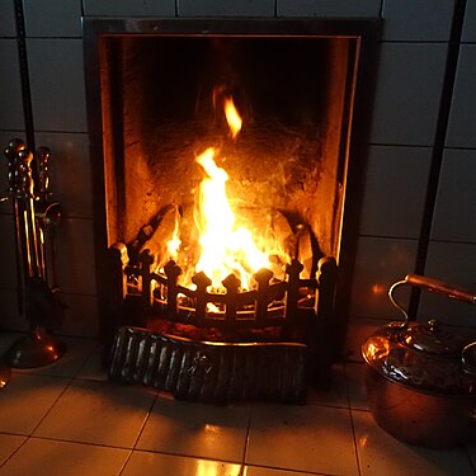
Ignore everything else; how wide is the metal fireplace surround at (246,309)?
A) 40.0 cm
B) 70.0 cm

A

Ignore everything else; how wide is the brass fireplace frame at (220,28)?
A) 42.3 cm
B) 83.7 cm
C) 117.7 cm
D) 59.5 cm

A

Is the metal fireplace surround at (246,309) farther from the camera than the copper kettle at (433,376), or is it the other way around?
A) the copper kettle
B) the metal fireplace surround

B

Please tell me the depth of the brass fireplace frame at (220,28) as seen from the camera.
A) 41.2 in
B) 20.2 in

A

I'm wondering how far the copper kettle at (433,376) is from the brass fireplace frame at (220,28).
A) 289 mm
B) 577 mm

B

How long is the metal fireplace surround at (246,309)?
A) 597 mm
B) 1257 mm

A

